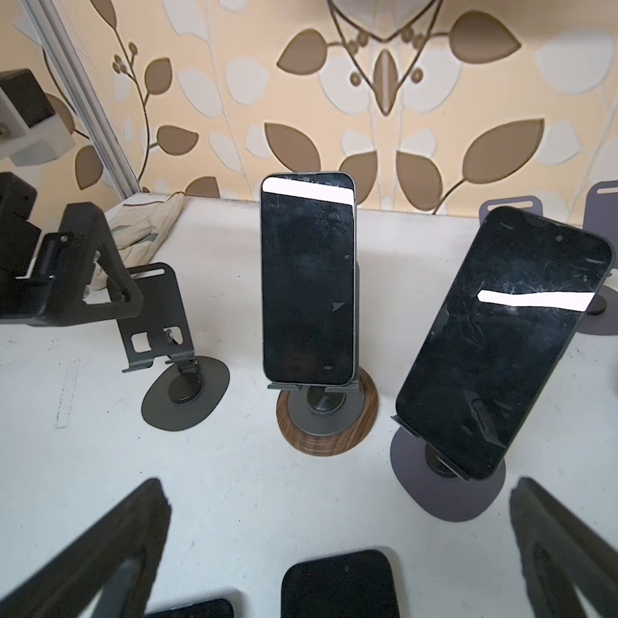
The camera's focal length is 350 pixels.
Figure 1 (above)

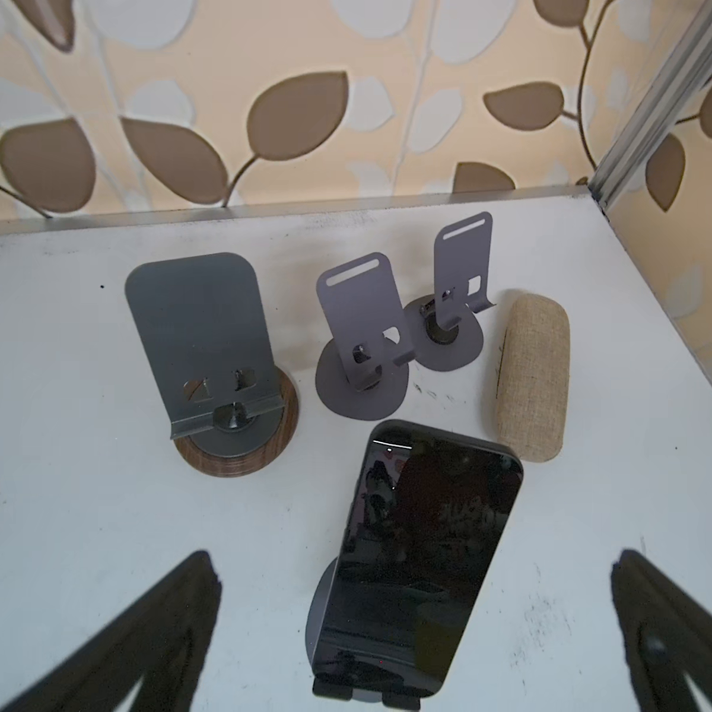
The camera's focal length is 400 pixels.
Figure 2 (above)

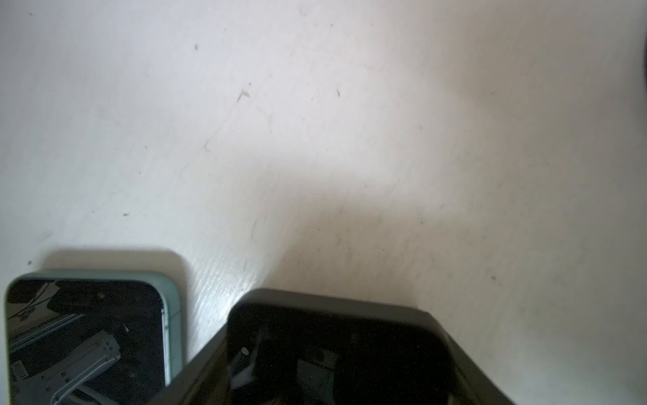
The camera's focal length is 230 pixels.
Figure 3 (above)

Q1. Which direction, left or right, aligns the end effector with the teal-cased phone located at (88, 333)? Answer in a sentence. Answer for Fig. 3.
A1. The teal-cased phone located at (88, 333) is positioned to the gripper's left.

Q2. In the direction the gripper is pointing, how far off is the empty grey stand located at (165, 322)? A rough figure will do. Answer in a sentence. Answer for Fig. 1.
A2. Measured along the approach axis, the fingertips are short of the empty grey stand located at (165, 322) by 203 mm.

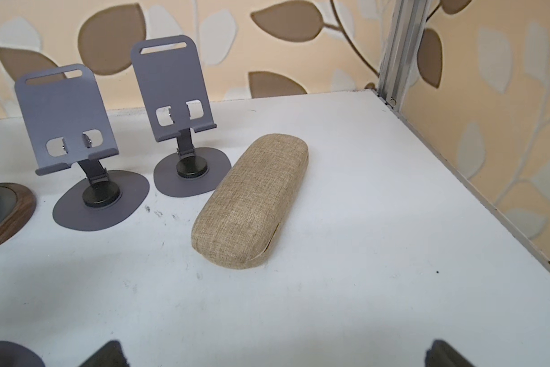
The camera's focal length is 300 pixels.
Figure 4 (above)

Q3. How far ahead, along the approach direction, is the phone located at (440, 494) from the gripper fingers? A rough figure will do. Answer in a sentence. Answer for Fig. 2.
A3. For the fingertips to be even with the phone located at (440, 494), the arm must advance 71 mm.

